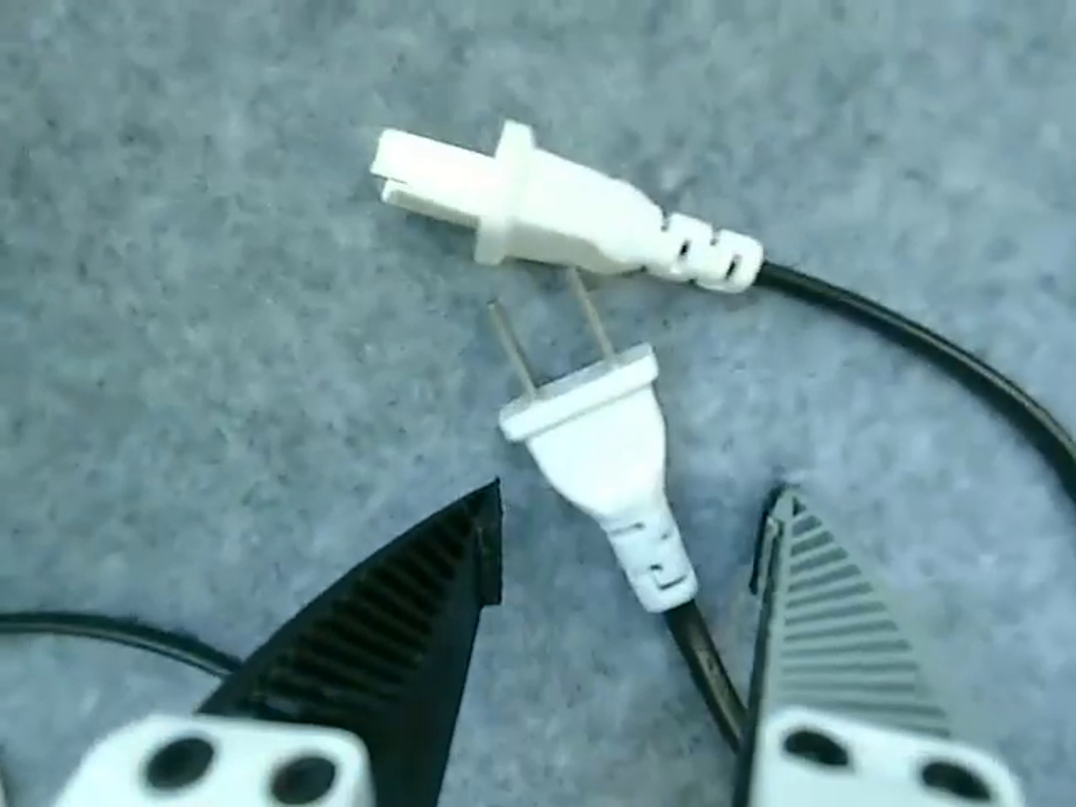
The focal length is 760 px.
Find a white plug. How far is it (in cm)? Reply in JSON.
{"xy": [535, 205], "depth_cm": 10.3}
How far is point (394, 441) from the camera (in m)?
0.114
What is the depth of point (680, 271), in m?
0.105
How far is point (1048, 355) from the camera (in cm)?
10.3
